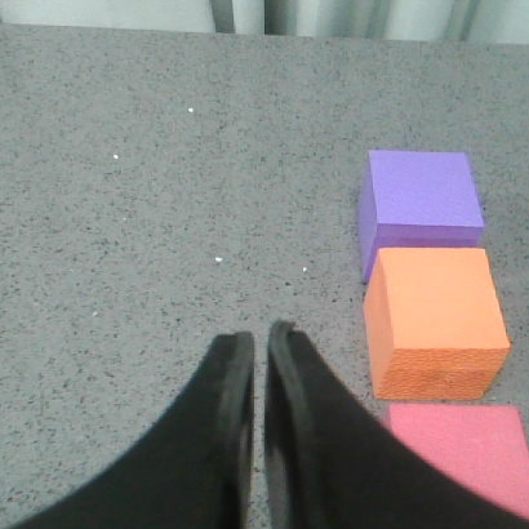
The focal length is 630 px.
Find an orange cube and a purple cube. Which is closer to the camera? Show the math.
Orange cube: pixel (436, 336), depth ≈ 31.6 cm
Purple cube: pixel (419, 200), depth ≈ 37.5 cm
Compare the depths: 31.6 < 37.5
Closer: orange cube
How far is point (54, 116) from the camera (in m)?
0.51
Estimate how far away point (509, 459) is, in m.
0.28
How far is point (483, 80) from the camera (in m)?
0.55
